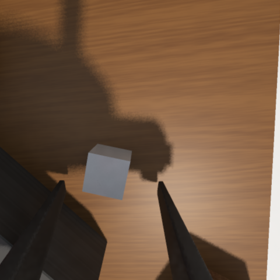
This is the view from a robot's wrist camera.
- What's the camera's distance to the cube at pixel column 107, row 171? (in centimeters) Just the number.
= 13.1
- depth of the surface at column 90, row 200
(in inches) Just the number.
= 6.6
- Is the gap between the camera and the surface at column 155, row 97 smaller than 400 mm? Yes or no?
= yes
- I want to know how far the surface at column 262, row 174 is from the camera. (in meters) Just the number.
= 0.163
